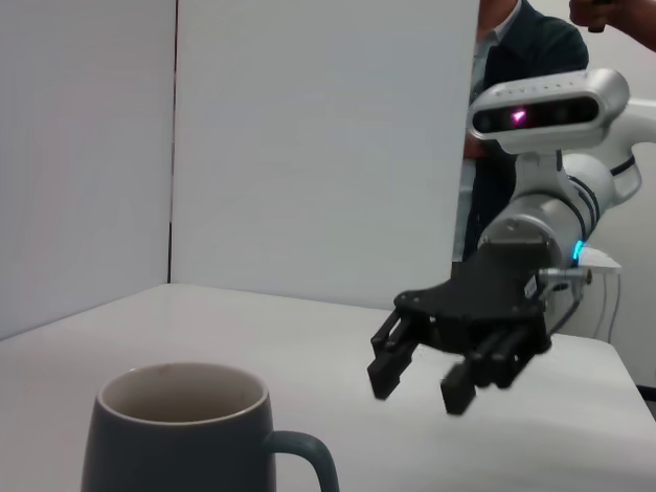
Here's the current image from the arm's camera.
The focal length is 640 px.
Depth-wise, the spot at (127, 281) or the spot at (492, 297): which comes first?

spot at (492, 297)

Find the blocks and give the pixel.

Not in this picture.

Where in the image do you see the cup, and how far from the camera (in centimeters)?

(178, 438), 27.4 cm

